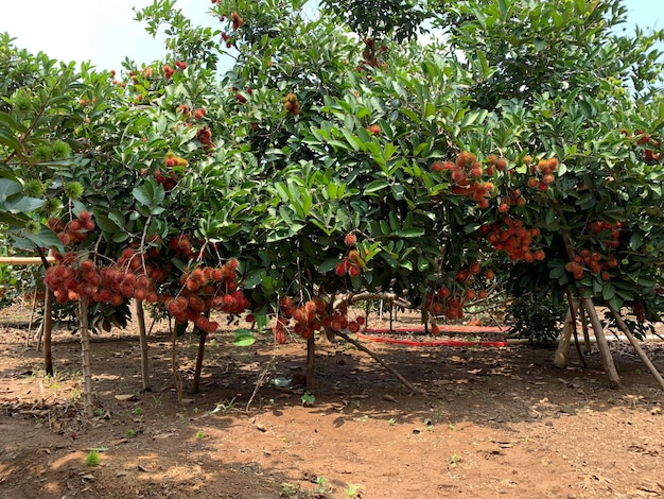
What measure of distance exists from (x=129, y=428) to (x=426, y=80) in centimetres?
273

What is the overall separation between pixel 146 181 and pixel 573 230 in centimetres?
298

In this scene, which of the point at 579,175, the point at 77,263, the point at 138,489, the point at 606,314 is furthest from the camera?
the point at 606,314

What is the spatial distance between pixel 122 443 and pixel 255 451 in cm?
70

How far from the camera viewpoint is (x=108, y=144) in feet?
10.8

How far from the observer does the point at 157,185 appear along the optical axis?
3221 millimetres

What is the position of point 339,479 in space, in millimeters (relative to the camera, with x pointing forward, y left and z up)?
(2631, -37, -1069)

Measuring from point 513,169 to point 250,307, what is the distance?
1.88 m

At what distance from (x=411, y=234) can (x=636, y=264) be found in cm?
192

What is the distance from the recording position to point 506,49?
402cm

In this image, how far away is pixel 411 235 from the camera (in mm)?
3232

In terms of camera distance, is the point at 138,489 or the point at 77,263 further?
the point at 77,263

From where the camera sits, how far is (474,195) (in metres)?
3.32

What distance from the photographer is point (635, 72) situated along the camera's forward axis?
4691mm

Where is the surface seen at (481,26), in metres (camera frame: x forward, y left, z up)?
(4.12, -1.09, 1.63)

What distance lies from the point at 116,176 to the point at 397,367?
10.0 ft

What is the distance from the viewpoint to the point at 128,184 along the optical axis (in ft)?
10.9

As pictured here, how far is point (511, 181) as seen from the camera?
11.9ft

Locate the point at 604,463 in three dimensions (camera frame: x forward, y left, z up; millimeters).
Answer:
(2846, -1370, -1077)

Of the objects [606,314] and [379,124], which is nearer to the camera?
[379,124]

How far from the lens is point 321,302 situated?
139 inches

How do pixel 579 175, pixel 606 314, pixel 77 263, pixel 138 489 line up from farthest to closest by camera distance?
pixel 606 314
pixel 579 175
pixel 77 263
pixel 138 489

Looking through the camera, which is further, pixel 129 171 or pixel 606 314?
pixel 606 314
